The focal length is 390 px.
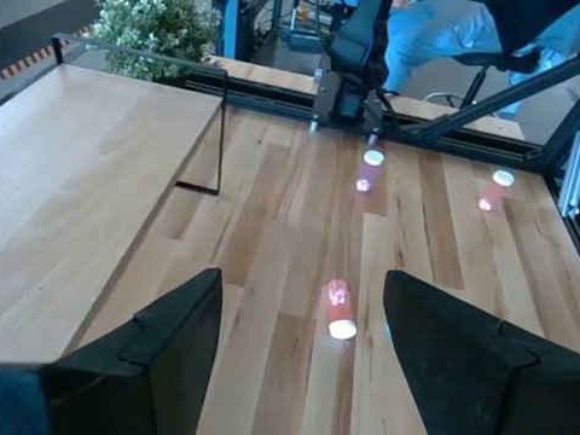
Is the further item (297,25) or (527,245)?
(297,25)

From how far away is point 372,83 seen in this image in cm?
65.2

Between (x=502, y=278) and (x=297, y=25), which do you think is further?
(x=297, y=25)

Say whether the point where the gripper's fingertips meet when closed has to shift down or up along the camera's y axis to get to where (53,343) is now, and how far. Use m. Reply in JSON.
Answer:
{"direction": "down", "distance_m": 0.054}

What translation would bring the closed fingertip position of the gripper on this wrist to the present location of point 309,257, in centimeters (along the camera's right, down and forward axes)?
(1.8, 3.1, 38.0)

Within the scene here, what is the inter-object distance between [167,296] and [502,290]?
0.515m

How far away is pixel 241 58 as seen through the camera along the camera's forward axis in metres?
2.015

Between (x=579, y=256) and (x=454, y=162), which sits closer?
(x=579, y=256)

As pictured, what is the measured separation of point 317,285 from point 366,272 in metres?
0.069

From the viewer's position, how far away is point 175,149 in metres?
0.364

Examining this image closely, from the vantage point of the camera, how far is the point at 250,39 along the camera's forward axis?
2.275 meters

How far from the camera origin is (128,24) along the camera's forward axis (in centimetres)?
51.4

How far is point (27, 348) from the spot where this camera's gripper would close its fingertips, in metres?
0.198

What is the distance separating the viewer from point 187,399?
0.075 metres

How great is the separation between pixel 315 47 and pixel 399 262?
2387 millimetres

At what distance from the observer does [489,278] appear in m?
0.512

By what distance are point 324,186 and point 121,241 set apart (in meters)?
0.363

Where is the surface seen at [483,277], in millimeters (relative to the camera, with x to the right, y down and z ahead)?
(250, 77, 512)

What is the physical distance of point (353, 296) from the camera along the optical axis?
458 millimetres

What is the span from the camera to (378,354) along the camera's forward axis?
41.1 centimetres

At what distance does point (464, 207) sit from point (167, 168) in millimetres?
460

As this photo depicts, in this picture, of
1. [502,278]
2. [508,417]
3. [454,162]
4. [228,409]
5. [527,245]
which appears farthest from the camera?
[454,162]

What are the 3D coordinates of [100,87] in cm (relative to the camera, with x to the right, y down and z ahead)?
(-20.8, -14.3, 42.2)

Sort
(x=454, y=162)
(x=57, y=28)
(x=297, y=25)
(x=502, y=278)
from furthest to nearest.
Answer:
(x=57, y=28)
(x=297, y=25)
(x=454, y=162)
(x=502, y=278)

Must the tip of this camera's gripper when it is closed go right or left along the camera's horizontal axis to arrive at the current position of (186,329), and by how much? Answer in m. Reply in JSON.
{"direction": "left", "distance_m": 0.025}

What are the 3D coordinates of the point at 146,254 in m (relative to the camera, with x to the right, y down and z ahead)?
(-0.169, 0.043, 0.454)

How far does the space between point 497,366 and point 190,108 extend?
0.409 m
